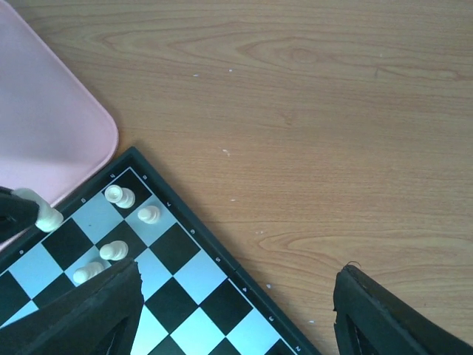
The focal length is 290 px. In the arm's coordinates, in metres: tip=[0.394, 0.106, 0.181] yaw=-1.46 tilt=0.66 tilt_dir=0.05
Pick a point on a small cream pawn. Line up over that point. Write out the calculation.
Small cream pawn: at (148, 214)
Where the gripper would land: (232, 255)
Offset right in the picture ≈ -0.065 m
Offset up in the picture ≈ 0.030 m
Picture right, in the arm's axes = (cos(yaw), sin(yaw)) = (cos(-1.46), sin(-1.46)) = (0.111, -0.994)
Picture up, in the arm's axes = (-sin(yaw), cos(yaw)) = (0.994, 0.111)
Move = offset right · picture right + offset up · picture up = -0.065 · (0.111, -0.994) + 0.030 · (0.994, 0.111) = (0.023, 0.068) m
New position = tip + move = (0.394, 0.106) + (0.023, 0.068) = (0.417, 0.174) m
Distance to move = √(0.023² + 0.068²) = 0.072 m
Lined up to begin with (within 0.02 m)? 0.072 ≥ 0.02, so no
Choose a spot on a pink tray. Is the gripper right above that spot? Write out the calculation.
Pink tray: at (60, 137)
Where the gripper would land: (232, 255)
Offset right in the picture ≈ -0.164 m
Offset up in the picture ≈ 0.104 m
Picture right, in the arm's axes = (cos(yaw), sin(yaw)) = (cos(-1.46), sin(-1.46)) = (0.111, -0.994)
Picture up, in the arm's axes = (-sin(yaw), cos(yaw)) = (0.994, 0.111)
Move = offset right · picture right + offset up · picture up = -0.164 · (0.111, -0.994) + 0.104 · (0.994, 0.111) = (0.085, 0.175) m
New position = tip + move = (0.394, 0.106) + (0.085, 0.175) = (0.479, 0.281) m
Distance to move = √(0.085² + 0.175²) = 0.195 m
Lined up (within 0.02 m)? 0.195 ≥ 0.02, so no
